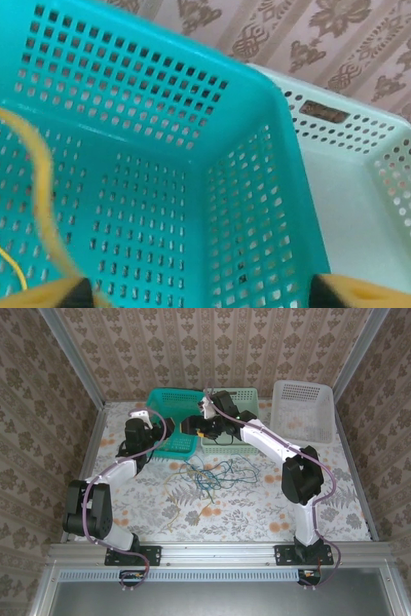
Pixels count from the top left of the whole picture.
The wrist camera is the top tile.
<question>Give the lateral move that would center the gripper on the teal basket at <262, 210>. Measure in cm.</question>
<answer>Around 4.8 centimetres right.</answer>
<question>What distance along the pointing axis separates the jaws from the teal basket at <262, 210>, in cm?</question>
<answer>It's 17.5 centimetres.</answer>
